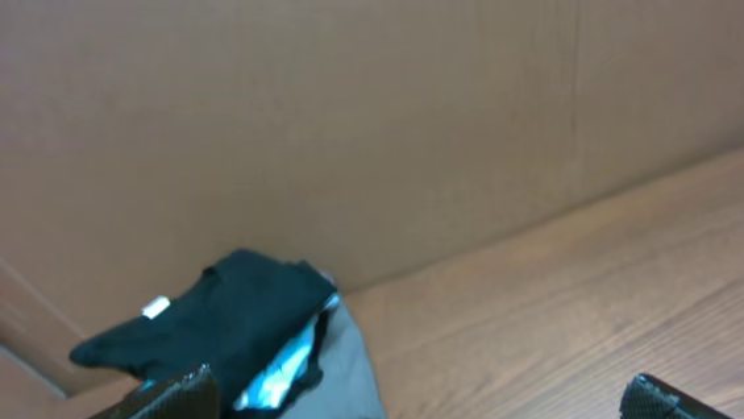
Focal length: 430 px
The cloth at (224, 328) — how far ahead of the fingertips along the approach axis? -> about 299 mm
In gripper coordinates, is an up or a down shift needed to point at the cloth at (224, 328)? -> down
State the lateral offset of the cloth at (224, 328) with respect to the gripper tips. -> left 214 mm
